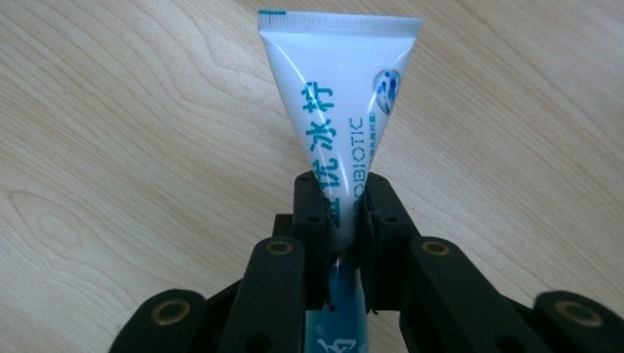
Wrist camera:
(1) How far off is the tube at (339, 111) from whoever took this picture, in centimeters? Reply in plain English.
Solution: The distance between the lens and the tube at (339, 111) is 8.3 centimeters.
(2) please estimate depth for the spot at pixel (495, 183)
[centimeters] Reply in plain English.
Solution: The camera is separated from the spot at pixel (495, 183) by 16.6 centimeters.
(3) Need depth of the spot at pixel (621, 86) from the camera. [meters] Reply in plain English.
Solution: The camera is separated from the spot at pixel (621, 86) by 0.166 meters.
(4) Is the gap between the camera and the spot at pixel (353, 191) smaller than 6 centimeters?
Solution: nope
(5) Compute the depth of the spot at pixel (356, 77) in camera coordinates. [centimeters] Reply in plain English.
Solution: The camera sees the spot at pixel (356, 77) at a depth of 8.1 centimeters.
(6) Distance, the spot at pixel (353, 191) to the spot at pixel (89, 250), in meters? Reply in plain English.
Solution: The distance from the spot at pixel (353, 191) to the spot at pixel (89, 250) is 0.152 meters.
